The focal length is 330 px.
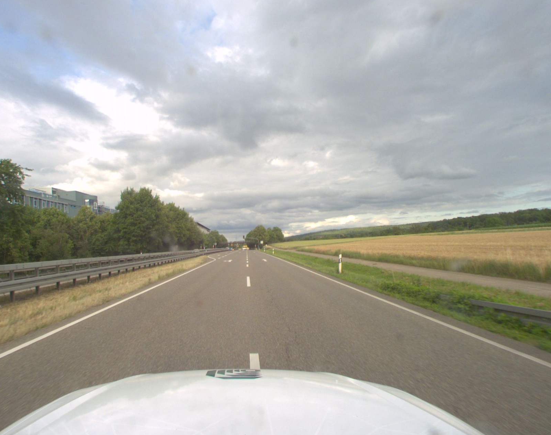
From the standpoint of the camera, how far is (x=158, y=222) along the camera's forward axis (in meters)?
60.6

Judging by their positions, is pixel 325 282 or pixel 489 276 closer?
pixel 325 282

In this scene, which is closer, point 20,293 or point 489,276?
point 20,293

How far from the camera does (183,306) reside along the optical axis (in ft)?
26.6

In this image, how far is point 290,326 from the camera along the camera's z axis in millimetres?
6189

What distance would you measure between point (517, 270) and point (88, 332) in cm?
2013

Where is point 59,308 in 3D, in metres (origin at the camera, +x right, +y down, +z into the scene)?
(-5.59, 2.28, 7.70)

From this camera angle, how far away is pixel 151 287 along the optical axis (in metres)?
11.7

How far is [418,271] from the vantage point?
2352 centimetres

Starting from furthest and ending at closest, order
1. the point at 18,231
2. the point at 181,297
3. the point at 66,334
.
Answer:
the point at 18,231 > the point at 181,297 > the point at 66,334

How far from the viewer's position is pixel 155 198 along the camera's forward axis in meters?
57.4

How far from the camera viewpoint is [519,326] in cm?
613

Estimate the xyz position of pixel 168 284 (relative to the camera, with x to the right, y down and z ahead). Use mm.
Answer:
(-4380, 2656, 12763)

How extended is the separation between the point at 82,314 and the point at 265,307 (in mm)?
4246

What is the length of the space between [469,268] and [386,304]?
15723mm

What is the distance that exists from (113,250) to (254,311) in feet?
196

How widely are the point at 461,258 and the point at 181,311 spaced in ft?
71.6

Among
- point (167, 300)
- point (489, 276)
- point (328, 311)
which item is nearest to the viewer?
point (328, 311)

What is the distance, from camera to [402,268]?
26.5 meters

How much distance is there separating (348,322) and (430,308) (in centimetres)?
256

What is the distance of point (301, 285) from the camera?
12.3 m

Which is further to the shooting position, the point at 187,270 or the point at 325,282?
the point at 187,270

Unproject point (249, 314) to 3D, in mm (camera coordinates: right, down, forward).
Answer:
(-617, 2107, 7165)
